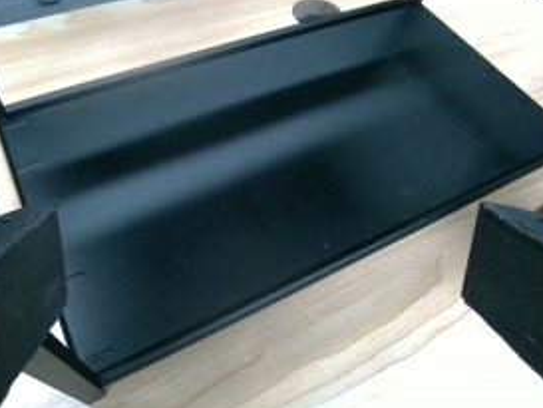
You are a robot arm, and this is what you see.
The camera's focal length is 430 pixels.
depth of point (40, 405)
19.1 centimeters
How much extra depth does point (189, 36) have over point (241, 182)?
8.7 centimeters
Please tell me the depth of point (124, 192) as seen from the camera.
24.9 centimeters
How far is point (448, 321) from me, looking through this camera?
25.4 centimeters
how far is it point (353, 333) to point (189, 36)
26.5 centimeters
How far does point (353, 333) lie from the point of view of this shot?
24.1 centimeters
